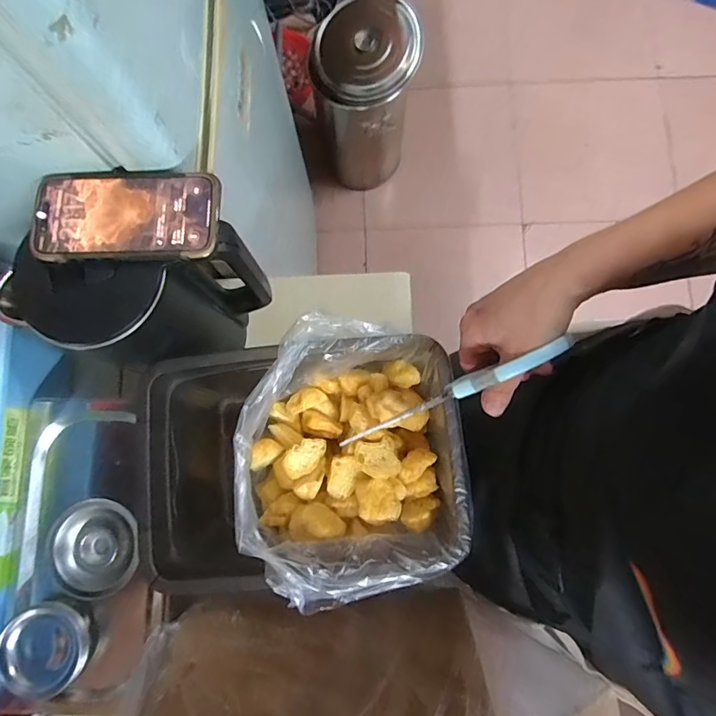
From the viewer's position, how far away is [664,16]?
1.551 meters

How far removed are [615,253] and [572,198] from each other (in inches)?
50.64

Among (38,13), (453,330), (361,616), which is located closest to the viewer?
(38,13)

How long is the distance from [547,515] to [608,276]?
0.617 ft

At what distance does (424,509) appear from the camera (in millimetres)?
456

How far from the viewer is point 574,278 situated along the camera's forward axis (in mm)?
359

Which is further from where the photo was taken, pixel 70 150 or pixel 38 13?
pixel 70 150

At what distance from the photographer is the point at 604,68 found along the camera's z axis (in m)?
1.552

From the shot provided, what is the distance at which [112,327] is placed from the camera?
1.278 feet

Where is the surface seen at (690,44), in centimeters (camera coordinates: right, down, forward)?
(108.9, -102.7, 151.0)

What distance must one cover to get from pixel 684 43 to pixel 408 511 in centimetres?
188.8

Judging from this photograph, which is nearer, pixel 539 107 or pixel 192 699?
pixel 192 699

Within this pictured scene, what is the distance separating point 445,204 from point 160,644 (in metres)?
1.344

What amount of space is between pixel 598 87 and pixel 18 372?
1737 millimetres

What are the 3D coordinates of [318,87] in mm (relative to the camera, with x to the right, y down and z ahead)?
(-97, -664, 1133)

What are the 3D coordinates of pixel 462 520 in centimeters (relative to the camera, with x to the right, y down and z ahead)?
(9.6, 14.9, 42.4)

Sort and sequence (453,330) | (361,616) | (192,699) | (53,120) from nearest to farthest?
(53,120), (192,699), (361,616), (453,330)

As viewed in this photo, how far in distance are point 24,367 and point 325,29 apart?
3.344ft

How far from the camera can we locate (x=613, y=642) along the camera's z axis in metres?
0.286

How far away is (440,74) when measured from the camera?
1.572 metres

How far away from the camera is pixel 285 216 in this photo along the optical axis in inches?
54.43

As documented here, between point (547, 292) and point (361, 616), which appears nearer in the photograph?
point (547, 292)

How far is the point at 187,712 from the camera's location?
15.43 inches
